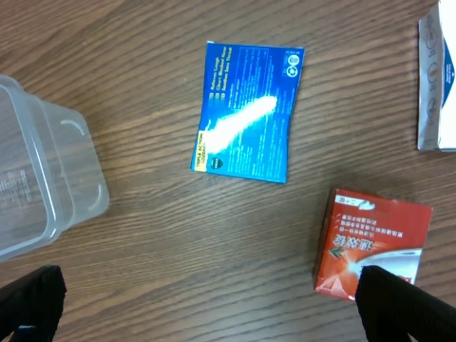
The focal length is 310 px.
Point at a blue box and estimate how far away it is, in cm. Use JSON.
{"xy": [252, 72], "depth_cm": 25.5}
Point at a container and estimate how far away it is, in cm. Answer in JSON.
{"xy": [5, 181], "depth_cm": 34.7}
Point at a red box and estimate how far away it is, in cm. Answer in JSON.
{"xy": [374, 226], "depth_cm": 23.6}
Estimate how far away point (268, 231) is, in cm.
28.5
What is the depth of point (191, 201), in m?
0.300
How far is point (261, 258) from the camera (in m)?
0.287
